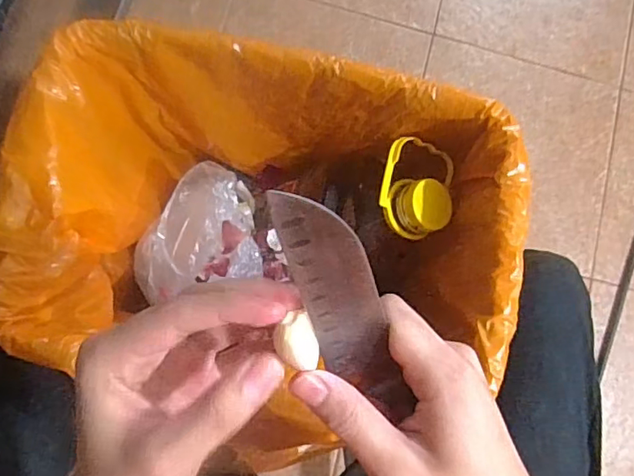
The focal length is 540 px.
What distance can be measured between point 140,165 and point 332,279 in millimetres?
405

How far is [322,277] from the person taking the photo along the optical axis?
21.1cm

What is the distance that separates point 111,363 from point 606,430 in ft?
3.42

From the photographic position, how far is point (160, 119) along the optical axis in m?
0.57

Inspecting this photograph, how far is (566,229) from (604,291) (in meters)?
0.14

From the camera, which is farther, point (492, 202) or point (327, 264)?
point (492, 202)

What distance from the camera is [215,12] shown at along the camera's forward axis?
1043 millimetres

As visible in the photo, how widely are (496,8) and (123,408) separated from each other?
110.1 centimetres

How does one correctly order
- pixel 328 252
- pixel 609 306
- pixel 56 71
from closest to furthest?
pixel 328 252 → pixel 56 71 → pixel 609 306

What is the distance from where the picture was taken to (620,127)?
107.0 cm

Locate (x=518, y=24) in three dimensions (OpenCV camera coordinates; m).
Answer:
(0.401, -0.424, 1.076)

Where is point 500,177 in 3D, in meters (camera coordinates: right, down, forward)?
(0.153, -0.050, 0.452)

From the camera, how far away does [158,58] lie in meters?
0.46

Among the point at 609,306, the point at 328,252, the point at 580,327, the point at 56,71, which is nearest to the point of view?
the point at 328,252

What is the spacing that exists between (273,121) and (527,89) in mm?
702

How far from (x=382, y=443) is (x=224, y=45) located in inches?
13.63

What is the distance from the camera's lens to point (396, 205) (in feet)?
1.72

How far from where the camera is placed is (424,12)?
3.478 feet

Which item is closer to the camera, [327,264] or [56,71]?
[327,264]

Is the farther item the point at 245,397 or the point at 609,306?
the point at 609,306

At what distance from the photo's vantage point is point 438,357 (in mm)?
230

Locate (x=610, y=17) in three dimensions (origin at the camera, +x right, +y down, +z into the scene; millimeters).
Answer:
(593, -445, 1095)

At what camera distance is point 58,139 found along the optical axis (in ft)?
1.40
